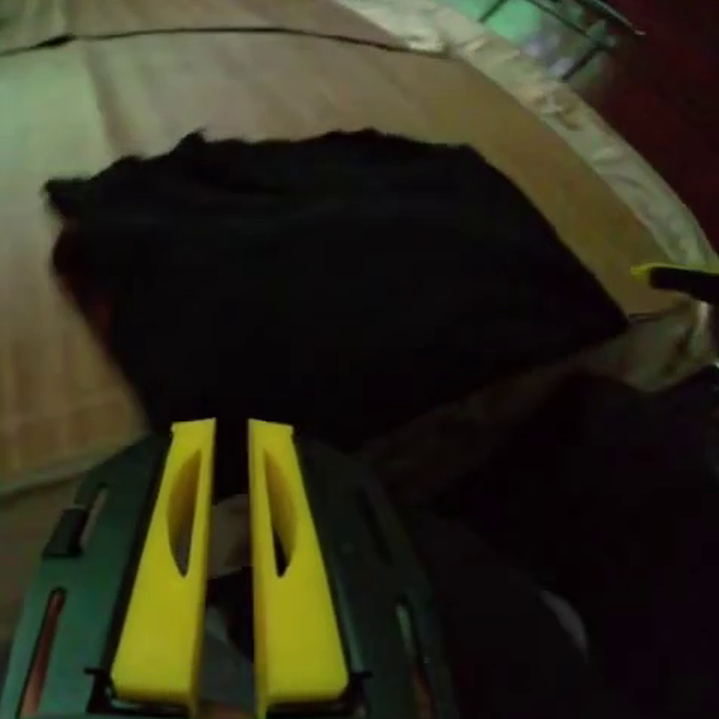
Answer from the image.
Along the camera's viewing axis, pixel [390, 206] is 39.8 cm out.
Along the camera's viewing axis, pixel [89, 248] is 24.3 cm out.
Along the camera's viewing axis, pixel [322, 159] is 42.3 cm out.
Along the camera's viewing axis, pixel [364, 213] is 37.6 cm out.
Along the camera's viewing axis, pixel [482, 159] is 54.0 cm out.
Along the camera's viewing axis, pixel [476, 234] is 42.0 cm out.
